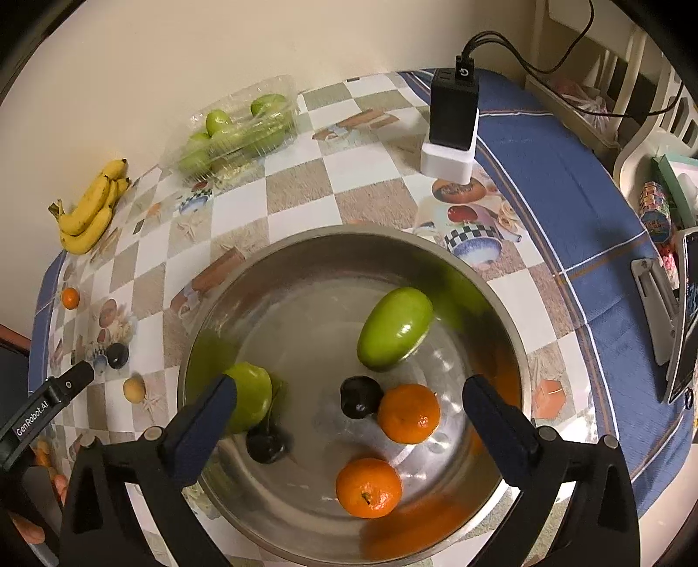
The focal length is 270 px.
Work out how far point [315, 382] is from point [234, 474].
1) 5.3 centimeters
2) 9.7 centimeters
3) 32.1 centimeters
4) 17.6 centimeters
2
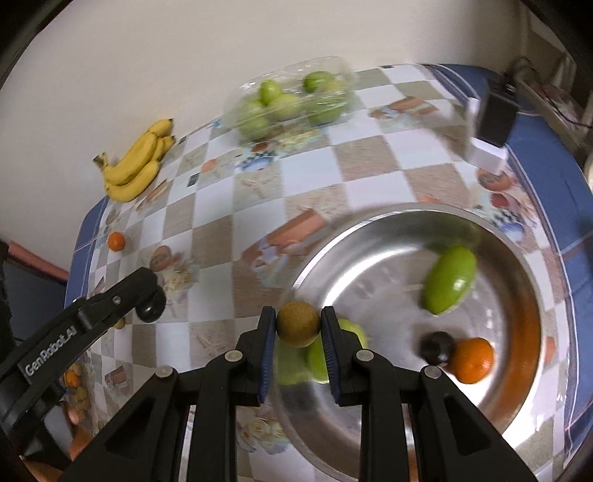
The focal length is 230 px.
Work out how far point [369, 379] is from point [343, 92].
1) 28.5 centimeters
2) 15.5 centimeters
1
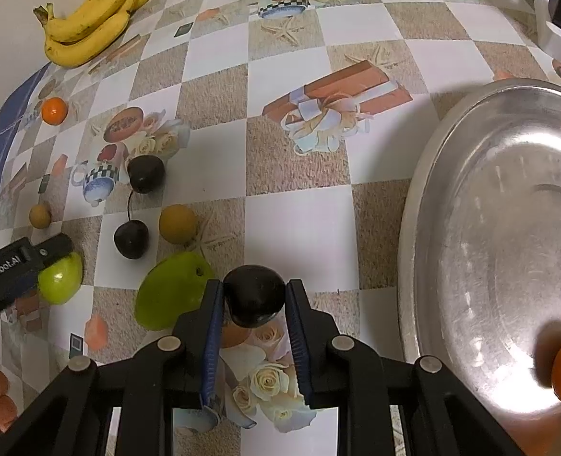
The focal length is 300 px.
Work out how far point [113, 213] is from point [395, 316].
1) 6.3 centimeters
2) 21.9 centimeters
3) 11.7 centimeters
2
